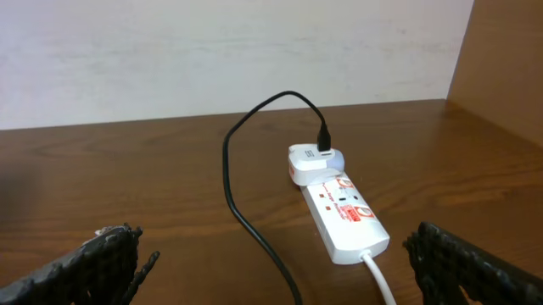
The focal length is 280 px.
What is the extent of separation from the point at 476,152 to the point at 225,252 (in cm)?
44.6

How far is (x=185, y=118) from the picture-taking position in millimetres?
596

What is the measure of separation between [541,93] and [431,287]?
23.47 inches

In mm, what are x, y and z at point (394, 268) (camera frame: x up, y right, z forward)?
(-118, 126, 273)

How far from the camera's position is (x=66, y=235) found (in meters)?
0.316

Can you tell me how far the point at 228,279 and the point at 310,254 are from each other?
0.086 meters

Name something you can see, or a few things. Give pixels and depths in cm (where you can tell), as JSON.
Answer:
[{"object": "socket", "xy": [344, 211], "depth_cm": 30.5}, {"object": "white adapter", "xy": [310, 161], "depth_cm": 34.5}, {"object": "white cord", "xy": [378, 275]}]

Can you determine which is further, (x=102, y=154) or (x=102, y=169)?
(x=102, y=154)

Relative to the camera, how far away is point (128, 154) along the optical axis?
0.470 m

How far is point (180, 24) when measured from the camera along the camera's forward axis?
514mm

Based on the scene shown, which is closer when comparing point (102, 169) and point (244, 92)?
point (102, 169)

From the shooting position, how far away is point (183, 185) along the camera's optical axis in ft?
1.291

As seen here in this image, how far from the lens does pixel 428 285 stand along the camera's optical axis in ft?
0.264

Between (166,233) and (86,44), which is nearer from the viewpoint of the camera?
(166,233)

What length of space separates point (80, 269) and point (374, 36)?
644 millimetres

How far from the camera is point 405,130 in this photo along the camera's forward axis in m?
0.532

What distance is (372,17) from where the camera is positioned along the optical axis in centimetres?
56.3

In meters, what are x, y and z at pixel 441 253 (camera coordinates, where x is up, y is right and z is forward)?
(-0.029, 0.048, 0.076)
